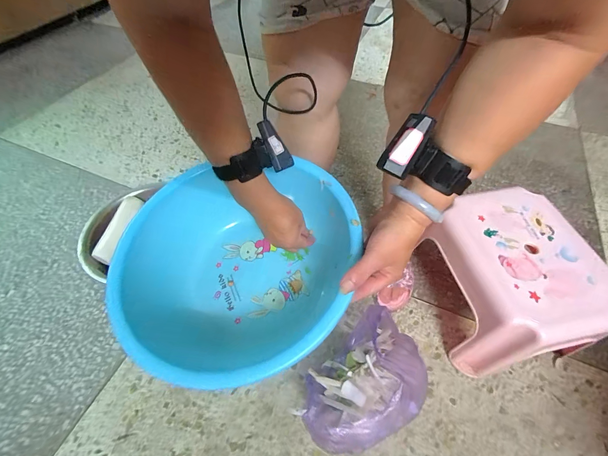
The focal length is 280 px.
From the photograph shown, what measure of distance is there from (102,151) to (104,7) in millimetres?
1357

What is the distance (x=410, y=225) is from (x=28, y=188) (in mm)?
1254

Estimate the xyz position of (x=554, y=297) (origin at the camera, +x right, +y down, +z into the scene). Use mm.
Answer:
(460, 128, 500)

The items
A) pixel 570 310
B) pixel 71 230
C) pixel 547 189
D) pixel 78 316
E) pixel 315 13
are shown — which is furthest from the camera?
pixel 547 189

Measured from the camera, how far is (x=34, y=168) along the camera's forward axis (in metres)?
1.017

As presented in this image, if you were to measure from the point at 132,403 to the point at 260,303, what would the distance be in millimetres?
431

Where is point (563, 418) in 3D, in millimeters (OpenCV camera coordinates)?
(566, 415, 594)

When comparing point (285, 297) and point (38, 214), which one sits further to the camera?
point (38, 214)

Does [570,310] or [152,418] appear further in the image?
[152,418]

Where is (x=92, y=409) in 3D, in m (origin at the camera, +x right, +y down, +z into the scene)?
(-0.461, 0.394, 0.611)

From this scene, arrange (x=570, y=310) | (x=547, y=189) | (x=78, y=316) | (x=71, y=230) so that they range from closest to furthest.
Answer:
(x=570, y=310) < (x=78, y=316) < (x=71, y=230) < (x=547, y=189)

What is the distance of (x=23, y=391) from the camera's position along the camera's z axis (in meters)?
0.632

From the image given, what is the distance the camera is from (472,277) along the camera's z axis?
569mm

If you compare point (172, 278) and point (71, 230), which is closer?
point (172, 278)

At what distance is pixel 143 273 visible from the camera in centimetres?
41.4

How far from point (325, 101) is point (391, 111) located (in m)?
0.118

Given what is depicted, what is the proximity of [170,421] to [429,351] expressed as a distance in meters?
0.610

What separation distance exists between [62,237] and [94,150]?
0.421m

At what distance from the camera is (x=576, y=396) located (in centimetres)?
61.5

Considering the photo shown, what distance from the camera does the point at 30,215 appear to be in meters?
0.910

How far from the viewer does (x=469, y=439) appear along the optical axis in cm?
57.5

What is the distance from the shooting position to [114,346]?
68.4 cm

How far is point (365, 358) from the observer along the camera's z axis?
1.968 feet
